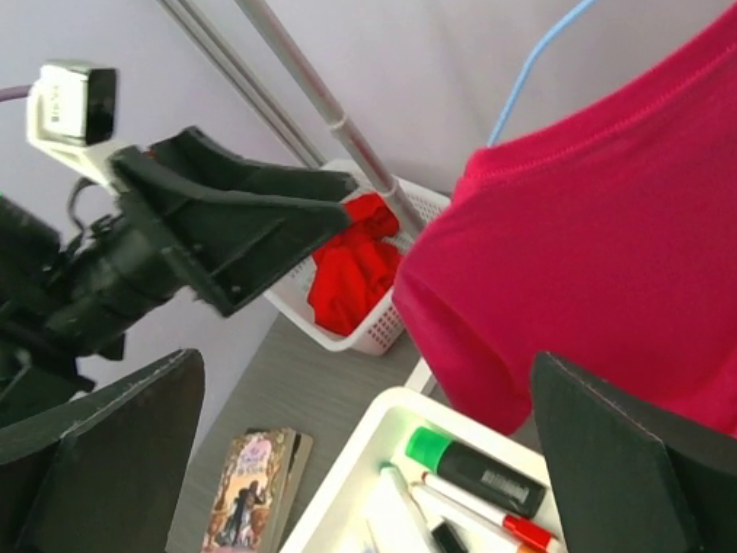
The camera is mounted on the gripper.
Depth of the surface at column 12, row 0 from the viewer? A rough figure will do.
The depth is 70 cm.
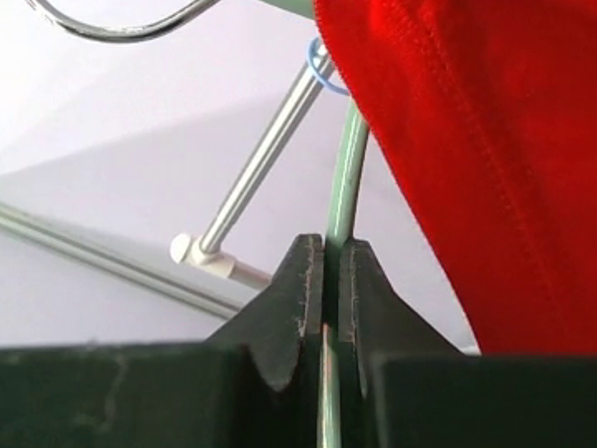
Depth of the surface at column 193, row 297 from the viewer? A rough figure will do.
The depth is 111 cm.
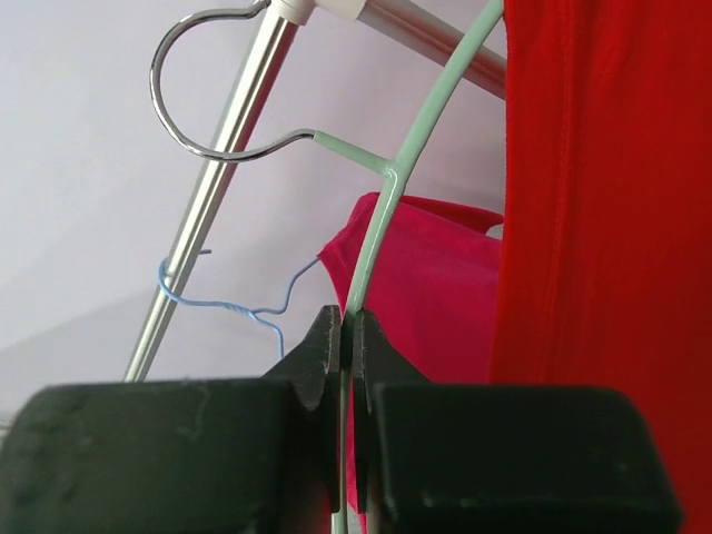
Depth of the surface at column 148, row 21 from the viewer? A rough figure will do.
The depth is 43 cm.
